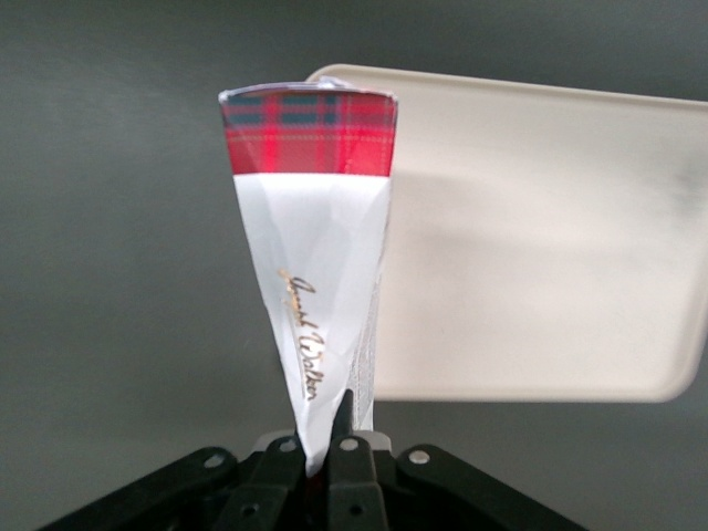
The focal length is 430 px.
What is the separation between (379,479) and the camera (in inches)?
4.20

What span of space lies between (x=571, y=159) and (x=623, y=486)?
0.34 m

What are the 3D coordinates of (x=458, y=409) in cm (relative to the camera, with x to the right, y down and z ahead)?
(9.4, 12.9, 39.8)

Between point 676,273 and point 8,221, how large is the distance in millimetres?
557

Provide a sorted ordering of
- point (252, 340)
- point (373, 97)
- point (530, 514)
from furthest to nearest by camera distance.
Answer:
1. point (252, 340)
2. point (373, 97)
3. point (530, 514)

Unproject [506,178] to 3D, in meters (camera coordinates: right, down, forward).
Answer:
(0.122, -0.076, 0.349)

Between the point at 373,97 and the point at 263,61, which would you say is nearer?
the point at 373,97

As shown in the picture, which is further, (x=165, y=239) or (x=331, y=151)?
(x=165, y=239)

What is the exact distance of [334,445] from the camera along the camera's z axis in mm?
117

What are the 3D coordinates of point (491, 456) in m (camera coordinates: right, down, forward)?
(0.130, 0.179, 0.412)

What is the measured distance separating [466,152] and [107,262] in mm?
295

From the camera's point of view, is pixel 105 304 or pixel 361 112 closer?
pixel 361 112

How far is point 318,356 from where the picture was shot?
4.67 inches

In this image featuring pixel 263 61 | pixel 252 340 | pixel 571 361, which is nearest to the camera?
pixel 263 61

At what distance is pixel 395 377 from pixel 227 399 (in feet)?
0.48

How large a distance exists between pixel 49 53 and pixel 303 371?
321mm

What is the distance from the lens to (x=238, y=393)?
371mm

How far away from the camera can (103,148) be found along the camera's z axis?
314 mm

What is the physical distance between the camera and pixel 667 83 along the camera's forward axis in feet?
1.14

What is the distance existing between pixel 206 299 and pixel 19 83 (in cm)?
19.7

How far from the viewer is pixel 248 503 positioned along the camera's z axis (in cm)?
8.7

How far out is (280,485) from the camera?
9.7cm

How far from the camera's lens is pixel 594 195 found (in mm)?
361
